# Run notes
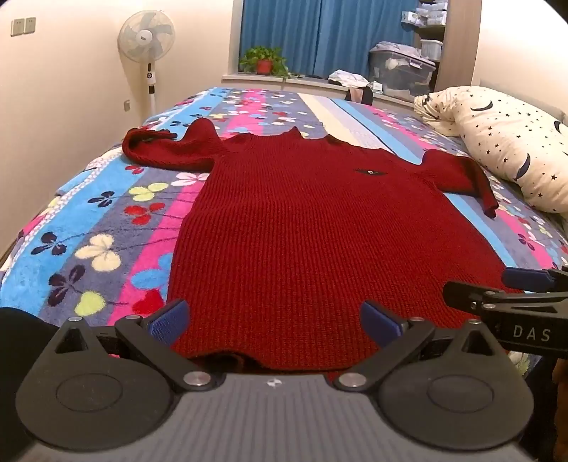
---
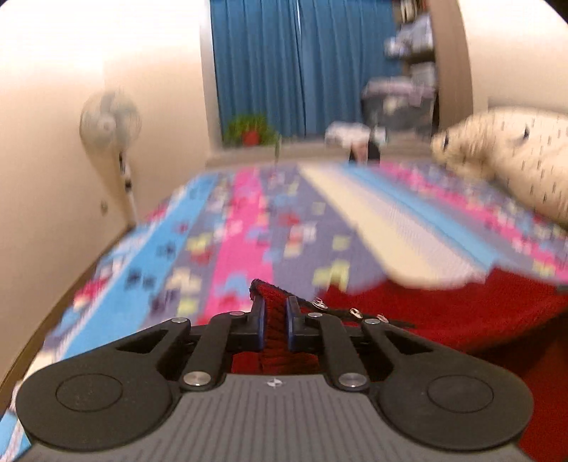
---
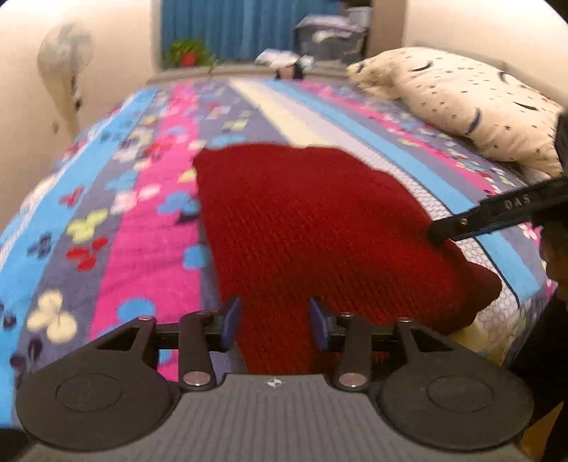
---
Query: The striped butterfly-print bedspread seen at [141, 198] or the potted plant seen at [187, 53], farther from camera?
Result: The potted plant.
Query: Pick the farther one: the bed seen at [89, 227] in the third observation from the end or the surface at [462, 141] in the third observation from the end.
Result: The surface at [462, 141] in the third observation from the end.
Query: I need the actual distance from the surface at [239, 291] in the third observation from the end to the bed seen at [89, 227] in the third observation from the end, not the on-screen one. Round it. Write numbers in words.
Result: Twenty-five centimetres.
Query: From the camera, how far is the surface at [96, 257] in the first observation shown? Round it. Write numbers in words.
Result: Twenty-seven centimetres.
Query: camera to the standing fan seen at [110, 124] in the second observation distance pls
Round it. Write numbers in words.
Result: One hundred twenty-eight centimetres.
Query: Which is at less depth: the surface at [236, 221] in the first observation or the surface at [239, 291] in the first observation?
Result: The surface at [239, 291] in the first observation.
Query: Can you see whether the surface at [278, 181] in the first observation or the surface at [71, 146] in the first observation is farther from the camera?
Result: The surface at [71, 146] in the first observation.
